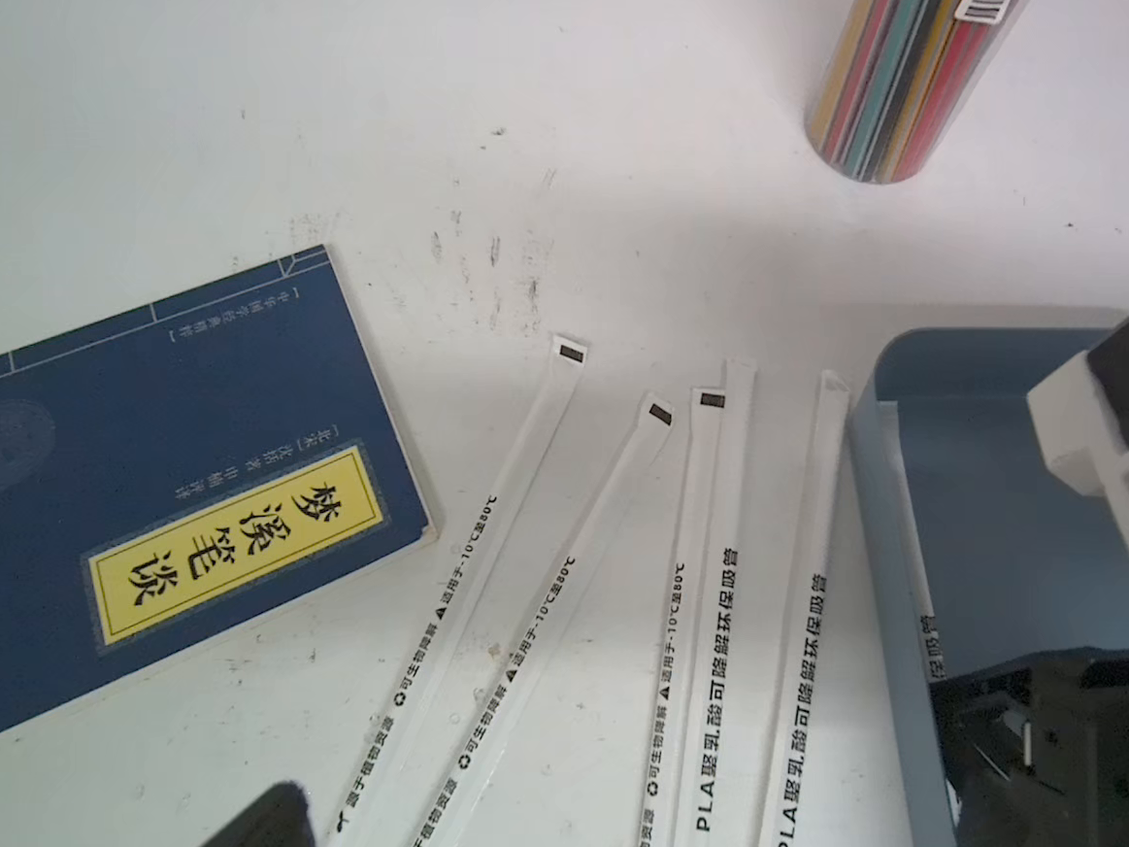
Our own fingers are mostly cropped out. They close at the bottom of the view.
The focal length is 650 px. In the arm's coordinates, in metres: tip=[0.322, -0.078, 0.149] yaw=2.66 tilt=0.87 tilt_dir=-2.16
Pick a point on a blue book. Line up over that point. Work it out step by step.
Blue book: at (65, 508)
Going straight down, the gripper lands at: (608, 769)
Error right in the image ≈ -0.190 m
Error up in the image ≈ 0.079 m
Image right, in the arm's axes = (cos(yaw), sin(yaw)) = (cos(2.66), sin(2.66)) = (-0.886, 0.463)
Image up, in the arm's axes = (-sin(yaw), cos(yaw)) = (-0.463, -0.886)
Move = error right × image right + error up × image up = -0.190 × (-0.886, 0.463) + 0.079 × (-0.463, -0.886) = (0.132, -0.158) m
Target = tip + move = (0.322, -0.078) + (0.132, -0.158) = (0.454, -0.236) m
Length of the move = √(0.132² + (-0.158)²) = 0.206 m
Lined up to begin with (within 0.02 m)? 0.206 ≥ 0.02, so no
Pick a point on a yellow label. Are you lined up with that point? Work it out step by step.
Yellow label: at (220, 548)
Going straight down, the gripper lands at: (608, 769)
Error right in the image ≈ -0.135 m
Error up in the image ≈ 0.067 m
Image right, in the arm's axes = (cos(yaw), sin(yaw)) = (cos(2.66), sin(2.66)) = (-0.886, 0.463)
Image up, in the arm's axes = (-sin(yaw), cos(yaw)) = (-0.463, -0.886)
Move = error right × image right + error up × image up = -0.135 × (-0.886, 0.463) + 0.067 × (-0.463, -0.886) = (0.089, -0.122) m
Target = tip + move = (0.322, -0.078) + (0.089, -0.122) = (0.411, -0.200) m
Length of the move = √(0.089² + (-0.122)²) = 0.151 m
Lined up (within 0.02 m)? 0.151 ≥ 0.02, so no
